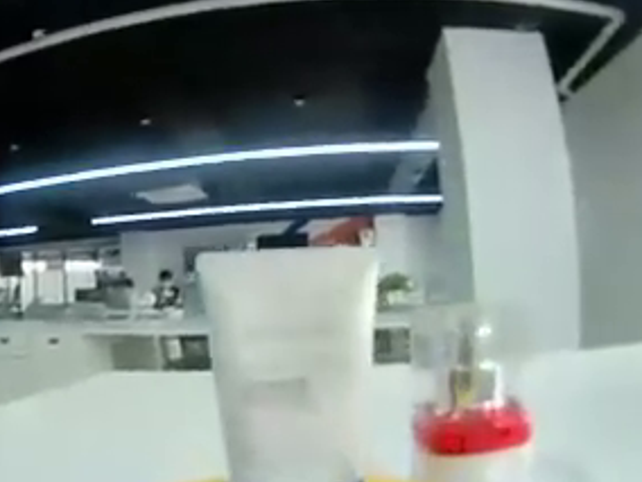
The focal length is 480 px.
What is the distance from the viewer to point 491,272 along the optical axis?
258.0 centimetres

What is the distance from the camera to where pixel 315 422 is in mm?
142

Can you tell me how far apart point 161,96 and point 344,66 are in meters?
1.509

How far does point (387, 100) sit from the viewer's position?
3970 mm

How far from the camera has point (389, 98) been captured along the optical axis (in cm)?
391.4

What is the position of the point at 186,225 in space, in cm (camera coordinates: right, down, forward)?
(-129.5, -16.4, 447.2)

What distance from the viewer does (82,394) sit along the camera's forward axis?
0.755m

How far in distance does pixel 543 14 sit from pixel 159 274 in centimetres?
395.9

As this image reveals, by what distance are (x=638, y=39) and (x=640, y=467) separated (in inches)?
123.53

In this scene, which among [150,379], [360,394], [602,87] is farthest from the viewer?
[602,87]

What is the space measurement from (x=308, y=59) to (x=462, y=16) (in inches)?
45.81

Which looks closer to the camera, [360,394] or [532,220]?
[360,394]

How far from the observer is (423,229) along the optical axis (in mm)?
4547

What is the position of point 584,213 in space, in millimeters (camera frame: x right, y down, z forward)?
(2043, -244, 3288)

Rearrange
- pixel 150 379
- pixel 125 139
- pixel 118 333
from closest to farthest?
pixel 150 379
pixel 118 333
pixel 125 139

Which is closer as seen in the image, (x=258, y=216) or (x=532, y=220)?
(x=532, y=220)

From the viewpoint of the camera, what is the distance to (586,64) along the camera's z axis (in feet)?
9.972

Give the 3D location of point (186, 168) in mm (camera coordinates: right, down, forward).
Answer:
(-1332, -737, 4586)

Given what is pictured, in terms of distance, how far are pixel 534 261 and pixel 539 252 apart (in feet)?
0.202

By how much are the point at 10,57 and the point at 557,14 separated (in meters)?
3.719

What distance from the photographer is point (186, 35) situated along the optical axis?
2.906 m

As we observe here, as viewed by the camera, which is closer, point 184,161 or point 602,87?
point 602,87

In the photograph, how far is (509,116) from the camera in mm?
2685
